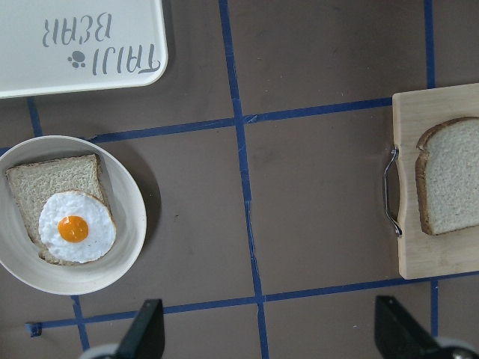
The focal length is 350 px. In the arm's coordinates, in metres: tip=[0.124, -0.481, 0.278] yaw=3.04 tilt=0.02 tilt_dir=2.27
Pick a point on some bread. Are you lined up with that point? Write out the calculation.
Bread: at (447, 160)
Going straight down, the gripper lands at: (247, 197)
Error right in the picture ≈ 0.238 m
Error up in the picture ≈ 0.043 m
Picture right, in the arm's axes = (cos(yaw), sin(yaw)) = (cos(3.04), sin(3.04)) = (-0.995, 0.101)
Picture up, in the arm's axes = (-sin(yaw), cos(yaw)) = (-0.101, -0.995)
Move = error right × picture right + error up × picture up = 0.238 × (-0.995, 0.101) + 0.043 × (-0.101, -0.995) = (-0.241, -0.019) m
Target = tip + move = (0.124, -0.481) + (-0.241, -0.019) = (-0.117, -0.500) m
Length of the move = √((-0.241)² + (-0.019)²) = 0.242 m
Lined up (within 0.02 m)? 0.242 ≥ 0.02, so no
